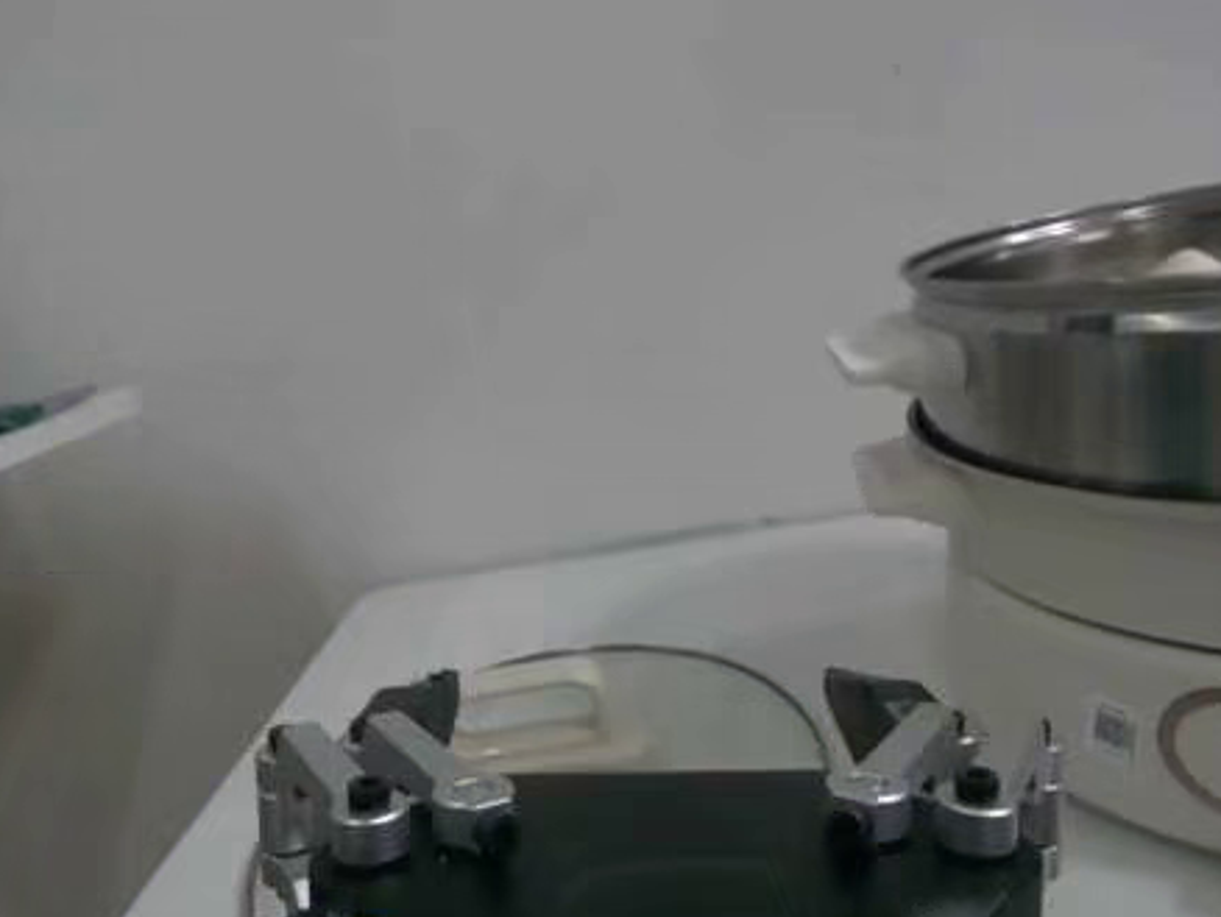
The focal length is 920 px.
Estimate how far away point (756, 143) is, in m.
0.661
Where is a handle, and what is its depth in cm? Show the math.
Location: (896, 355)
Endpoints: (832, 353), (963, 353)
Span in pixels = 963 - 832 = 131 px
Real span ≈ 5.5 cm
Depth = focal length * real span / span in pixels = 920 * 5.5 / 131 = 38.6 cm
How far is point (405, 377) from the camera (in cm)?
73.6
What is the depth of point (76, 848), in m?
0.899
